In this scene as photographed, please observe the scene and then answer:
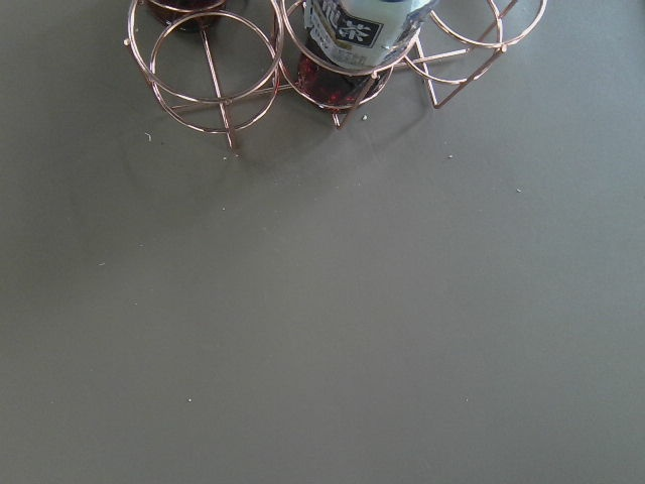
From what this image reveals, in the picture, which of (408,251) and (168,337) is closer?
(168,337)

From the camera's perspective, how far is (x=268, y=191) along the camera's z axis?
383 millimetres

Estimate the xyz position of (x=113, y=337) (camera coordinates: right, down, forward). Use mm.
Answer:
(-160, 71, 359)

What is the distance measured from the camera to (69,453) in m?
0.349

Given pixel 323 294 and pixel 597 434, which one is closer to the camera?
pixel 323 294

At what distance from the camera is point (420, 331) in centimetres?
39.6

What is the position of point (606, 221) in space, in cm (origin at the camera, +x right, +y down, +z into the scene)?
(25.9, -2.1, 42.8)

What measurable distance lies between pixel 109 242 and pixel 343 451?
0.816ft

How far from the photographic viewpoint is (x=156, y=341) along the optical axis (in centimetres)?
36.3

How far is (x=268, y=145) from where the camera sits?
38.5cm

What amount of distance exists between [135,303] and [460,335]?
0.876 feet

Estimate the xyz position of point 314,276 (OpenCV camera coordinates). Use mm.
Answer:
(-7, 26, 385)

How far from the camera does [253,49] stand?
1.268 feet

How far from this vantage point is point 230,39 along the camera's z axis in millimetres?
384

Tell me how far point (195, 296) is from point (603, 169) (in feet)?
1.247

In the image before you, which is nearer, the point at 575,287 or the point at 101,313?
the point at 101,313

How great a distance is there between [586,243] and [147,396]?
39.6 centimetres

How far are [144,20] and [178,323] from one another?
0.795 feet

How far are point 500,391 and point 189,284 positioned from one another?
0.908ft

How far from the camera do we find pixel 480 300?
40.6 cm

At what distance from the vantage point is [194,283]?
0.370 metres
